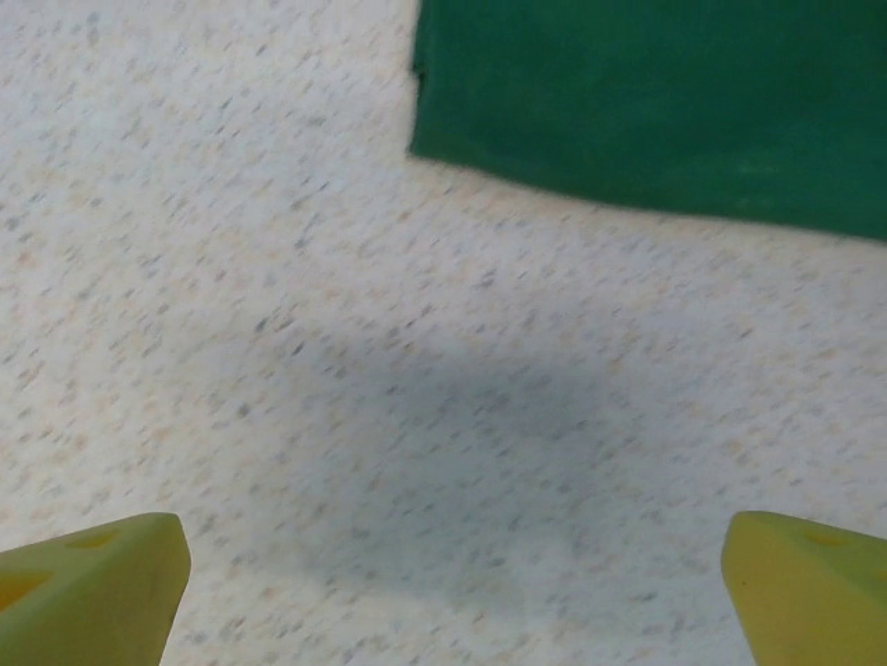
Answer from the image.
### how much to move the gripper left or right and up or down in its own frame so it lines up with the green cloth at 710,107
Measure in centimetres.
Right: 12.2 centimetres, then up: 5.8 centimetres

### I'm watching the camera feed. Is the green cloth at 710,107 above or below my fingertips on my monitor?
Above

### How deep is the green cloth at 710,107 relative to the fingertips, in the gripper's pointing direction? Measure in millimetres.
207 millimetres

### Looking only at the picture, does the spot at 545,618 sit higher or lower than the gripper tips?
Lower

